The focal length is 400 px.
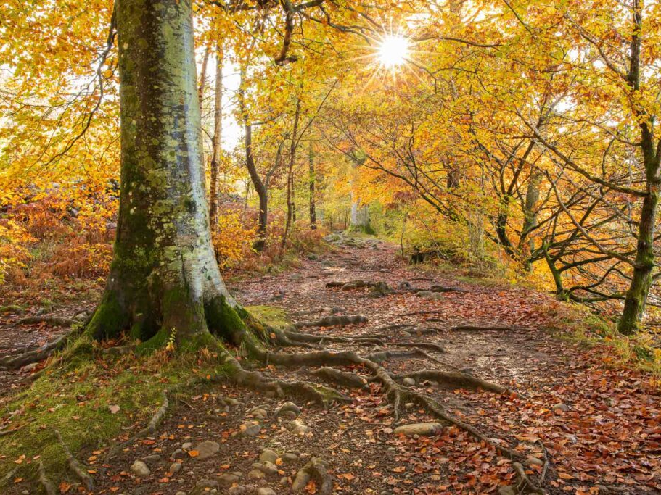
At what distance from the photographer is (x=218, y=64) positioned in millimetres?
12399

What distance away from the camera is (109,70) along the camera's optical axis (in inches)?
291

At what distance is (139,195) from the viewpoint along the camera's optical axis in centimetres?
486

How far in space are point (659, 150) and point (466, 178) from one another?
7063 mm

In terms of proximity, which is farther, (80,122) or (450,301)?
(450,301)

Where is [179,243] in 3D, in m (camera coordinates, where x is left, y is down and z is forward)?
(1.83, -0.04, 4.93)

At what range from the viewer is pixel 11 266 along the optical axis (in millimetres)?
9733

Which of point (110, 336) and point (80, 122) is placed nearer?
point (110, 336)

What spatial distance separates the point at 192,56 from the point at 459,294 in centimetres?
848

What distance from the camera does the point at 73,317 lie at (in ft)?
26.5

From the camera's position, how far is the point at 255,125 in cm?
1645

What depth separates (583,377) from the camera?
4934mm

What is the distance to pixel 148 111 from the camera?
4.81 metres

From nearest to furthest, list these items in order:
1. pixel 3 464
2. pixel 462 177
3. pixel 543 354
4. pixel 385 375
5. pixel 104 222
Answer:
pixel 3 464
pixel 385 375
pixel 543 354
pixel 104 222
pixel 462 177

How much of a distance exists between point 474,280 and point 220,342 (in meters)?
9.63

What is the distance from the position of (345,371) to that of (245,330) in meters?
1.44

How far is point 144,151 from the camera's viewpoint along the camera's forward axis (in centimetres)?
483

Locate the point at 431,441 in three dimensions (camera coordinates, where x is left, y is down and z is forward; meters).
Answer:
(-0.94, 1.81, 3.70)

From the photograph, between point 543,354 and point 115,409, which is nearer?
point 115,409

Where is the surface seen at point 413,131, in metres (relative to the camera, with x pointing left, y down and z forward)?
(-2.70, -3.74, 12.78)

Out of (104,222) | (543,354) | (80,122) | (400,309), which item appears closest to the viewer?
(543,354)

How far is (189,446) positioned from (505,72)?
8568 millimetres

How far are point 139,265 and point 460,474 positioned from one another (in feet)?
13.5
